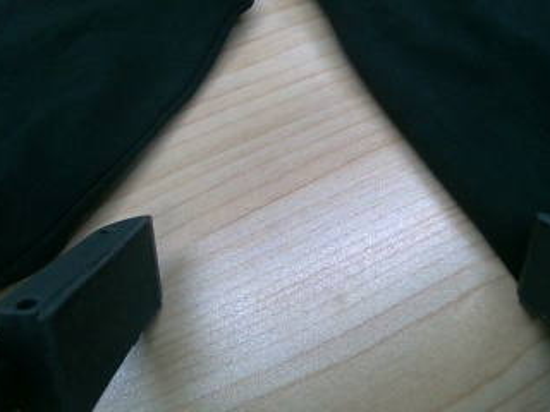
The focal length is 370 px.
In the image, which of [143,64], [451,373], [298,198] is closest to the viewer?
[451,373]

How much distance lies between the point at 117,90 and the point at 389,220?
97 millimetres

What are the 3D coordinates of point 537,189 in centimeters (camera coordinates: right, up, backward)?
(6.6, 0.4, -8.9)

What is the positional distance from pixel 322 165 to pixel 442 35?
0.187ft

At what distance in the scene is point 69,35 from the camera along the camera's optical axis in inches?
5.33

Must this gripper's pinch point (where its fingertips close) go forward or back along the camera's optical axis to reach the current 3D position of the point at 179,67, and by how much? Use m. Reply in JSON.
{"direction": "forward", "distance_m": 0.019}

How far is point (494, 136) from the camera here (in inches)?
3.80

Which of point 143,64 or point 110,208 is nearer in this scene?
point 110,208

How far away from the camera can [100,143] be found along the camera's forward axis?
0.119 metres

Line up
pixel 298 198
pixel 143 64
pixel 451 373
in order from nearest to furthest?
pixel 451 373
pixel 298 198
pixel 143 64

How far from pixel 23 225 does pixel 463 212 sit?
11.3 cm

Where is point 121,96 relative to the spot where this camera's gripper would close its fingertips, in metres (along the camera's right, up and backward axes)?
(-0.068, 0.043, -0.013)

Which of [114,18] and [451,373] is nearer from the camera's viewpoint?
[451,373]

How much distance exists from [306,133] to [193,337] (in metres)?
0.069

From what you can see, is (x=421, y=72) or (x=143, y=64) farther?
(x=143, y=64)

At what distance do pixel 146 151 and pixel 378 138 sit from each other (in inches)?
2.90

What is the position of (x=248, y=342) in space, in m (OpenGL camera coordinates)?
(-0.006, -0.034, -0.093)

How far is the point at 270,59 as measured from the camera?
135mm

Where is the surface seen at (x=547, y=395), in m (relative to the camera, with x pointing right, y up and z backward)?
(0.063, -0.044, -0.082)

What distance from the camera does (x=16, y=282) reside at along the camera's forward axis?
0.312 ft

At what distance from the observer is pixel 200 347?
93mm

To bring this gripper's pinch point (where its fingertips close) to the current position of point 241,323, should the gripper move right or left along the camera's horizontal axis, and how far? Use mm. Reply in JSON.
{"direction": "left", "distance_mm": 26}

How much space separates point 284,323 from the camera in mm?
94

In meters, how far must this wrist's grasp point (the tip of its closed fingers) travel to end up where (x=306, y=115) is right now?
0.039

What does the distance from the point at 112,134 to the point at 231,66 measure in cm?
4.7

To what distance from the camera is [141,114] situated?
0.407 feet

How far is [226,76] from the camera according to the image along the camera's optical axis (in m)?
0.133
